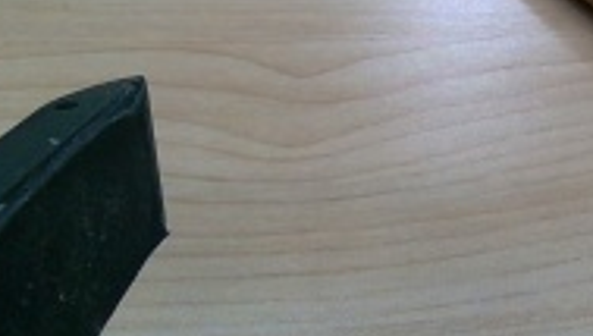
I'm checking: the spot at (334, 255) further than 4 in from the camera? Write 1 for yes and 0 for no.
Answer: 1
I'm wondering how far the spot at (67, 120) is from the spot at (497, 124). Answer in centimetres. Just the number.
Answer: 11.1
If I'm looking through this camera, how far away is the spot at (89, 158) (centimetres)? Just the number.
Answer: 8.4
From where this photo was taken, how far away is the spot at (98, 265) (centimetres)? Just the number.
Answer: 8.7
